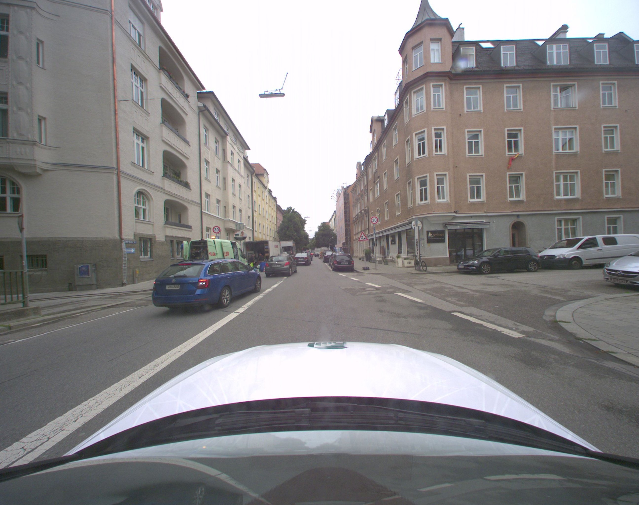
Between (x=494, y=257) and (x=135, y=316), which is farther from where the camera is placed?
(x=494, y=257)

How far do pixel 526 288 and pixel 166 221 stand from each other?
2465cm

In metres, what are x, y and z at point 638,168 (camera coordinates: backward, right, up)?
(-18.13, 23.83, 6.19)

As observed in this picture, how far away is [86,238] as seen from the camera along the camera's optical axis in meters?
13.1

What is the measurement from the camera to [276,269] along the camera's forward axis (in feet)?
50.7

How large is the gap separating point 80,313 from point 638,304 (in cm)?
1468

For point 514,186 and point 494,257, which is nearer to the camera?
point 494,257

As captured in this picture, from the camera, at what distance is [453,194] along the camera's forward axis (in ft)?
57.5

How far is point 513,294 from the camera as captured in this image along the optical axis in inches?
297

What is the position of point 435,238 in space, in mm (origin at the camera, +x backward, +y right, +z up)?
(-17817, 8287, 939)

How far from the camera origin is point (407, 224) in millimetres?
20952

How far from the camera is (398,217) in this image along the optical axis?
76.5ft

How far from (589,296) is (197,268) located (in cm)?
1111

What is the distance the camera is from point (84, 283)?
12670mm

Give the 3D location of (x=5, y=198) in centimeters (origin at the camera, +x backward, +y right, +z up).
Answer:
(-1240, -1655, 270)

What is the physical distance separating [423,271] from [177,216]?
21.0m

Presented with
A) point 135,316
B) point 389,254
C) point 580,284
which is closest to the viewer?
point 135,316

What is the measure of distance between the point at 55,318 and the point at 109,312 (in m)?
1.13

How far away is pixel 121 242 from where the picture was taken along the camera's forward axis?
45.4ft

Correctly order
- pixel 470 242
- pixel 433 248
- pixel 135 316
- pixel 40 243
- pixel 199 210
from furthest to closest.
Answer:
1. pixel 199 210
2. pixel 470 242
3. pixel 433 248
4. pixel 40 243
5. pixel 135 316

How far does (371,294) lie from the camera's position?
27.1 ft

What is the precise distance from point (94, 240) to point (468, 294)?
18.2 metres

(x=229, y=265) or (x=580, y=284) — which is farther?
(x=580, y=284)
